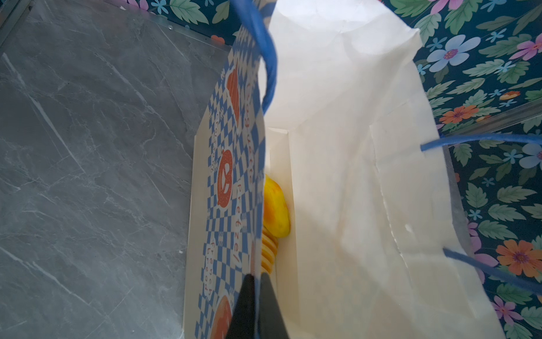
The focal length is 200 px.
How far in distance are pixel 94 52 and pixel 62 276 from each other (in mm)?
334

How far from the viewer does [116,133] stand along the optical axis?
30.2 cm

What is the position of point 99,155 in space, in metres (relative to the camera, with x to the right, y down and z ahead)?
(-0.264, -0.021, 0.284)

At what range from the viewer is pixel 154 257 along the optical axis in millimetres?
277

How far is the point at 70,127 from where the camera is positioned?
0.278 metres

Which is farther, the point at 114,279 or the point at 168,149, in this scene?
the point at 168,149

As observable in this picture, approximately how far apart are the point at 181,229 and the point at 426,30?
60.3cm

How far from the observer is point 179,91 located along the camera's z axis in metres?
0.369

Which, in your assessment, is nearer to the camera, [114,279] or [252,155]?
[252,155]

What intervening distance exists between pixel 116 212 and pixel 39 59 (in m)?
0.262

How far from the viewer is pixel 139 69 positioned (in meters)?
0.349

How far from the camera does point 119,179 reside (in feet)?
0.938

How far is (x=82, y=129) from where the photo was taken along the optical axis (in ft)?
0.932

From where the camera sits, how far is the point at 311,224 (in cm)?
29.7

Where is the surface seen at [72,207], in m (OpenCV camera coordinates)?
(-0.276, 0.049, 0.253)

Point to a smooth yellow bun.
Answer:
(276, 208)

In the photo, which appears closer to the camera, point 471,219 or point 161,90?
point 161,90

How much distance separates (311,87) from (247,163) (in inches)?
6.51
